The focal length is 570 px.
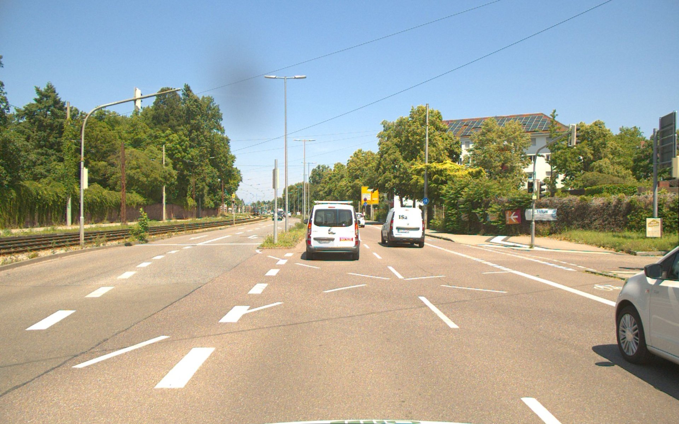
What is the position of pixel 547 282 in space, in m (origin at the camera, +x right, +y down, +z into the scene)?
(4.60, 1.60, 12.97)

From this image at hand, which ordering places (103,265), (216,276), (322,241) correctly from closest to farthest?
(216,276) → (103,265) → (322,241)

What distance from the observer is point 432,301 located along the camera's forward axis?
9.99 metres

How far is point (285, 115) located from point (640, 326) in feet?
90.4

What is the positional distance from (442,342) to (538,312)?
283cm

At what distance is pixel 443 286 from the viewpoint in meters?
12.3

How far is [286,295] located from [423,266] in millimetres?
6906

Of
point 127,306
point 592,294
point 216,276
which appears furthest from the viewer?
point 216,276

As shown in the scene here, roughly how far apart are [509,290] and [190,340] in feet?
23.1

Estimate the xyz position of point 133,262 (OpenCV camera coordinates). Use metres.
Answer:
(-6.47, 1.58, 17.43)

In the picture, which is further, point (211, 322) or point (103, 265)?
point (103, 265)

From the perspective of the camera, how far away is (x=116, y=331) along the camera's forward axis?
7.27 metres

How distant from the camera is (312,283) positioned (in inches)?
486

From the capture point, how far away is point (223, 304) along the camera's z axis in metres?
9.48

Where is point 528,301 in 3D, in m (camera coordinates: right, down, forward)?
(3.26, 1.58, 10.13)

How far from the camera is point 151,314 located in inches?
337

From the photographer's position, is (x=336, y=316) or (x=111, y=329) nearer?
(x=111, y=329)

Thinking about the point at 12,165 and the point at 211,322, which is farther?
the point at 12,165

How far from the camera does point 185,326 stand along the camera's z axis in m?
7.48

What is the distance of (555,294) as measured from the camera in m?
11.0

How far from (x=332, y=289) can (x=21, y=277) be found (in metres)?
7.62

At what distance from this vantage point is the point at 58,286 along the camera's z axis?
1189 cm

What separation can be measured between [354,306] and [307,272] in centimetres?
511
